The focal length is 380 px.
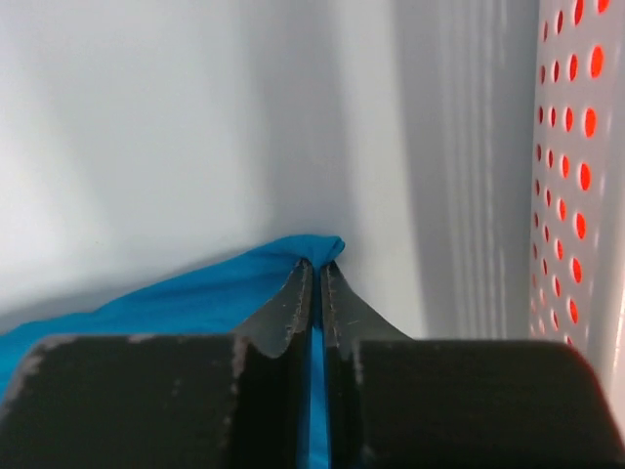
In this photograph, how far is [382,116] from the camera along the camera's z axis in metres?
0.126

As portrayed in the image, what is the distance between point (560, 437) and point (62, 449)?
4.3 centimetres

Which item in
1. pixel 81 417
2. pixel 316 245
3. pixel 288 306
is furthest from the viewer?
pixel 316 245

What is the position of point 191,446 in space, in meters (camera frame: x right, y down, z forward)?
(-0.010, 0.018, 0.031)

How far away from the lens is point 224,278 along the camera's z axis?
0.151 metres

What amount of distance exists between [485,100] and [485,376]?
0.377 feet

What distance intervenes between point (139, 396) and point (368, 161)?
4.49 inches

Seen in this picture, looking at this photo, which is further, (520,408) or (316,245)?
(316,245)

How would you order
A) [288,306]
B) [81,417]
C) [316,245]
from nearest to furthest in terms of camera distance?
[81,417] < [288,306] < [316,245]

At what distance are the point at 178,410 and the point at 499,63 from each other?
13.5 centimetres

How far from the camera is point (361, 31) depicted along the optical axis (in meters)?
0.115

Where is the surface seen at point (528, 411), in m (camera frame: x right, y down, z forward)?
(0.021, 0.016, 0.032)

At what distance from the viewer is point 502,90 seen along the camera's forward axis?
120mm

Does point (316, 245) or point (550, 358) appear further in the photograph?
point (316, 245)

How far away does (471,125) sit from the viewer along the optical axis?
12.5 centimetres

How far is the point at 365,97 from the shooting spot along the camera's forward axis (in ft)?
0.406

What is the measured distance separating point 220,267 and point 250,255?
1.3 centimetres

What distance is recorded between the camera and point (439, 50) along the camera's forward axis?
11.6 centimetres

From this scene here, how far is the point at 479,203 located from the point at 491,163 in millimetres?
15

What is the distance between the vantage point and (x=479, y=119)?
0.124m

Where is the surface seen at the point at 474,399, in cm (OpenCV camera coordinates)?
(1.6, 1.5, 3.3)

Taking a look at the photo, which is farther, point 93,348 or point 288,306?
point 288,306

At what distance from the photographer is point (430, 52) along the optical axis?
0.117m
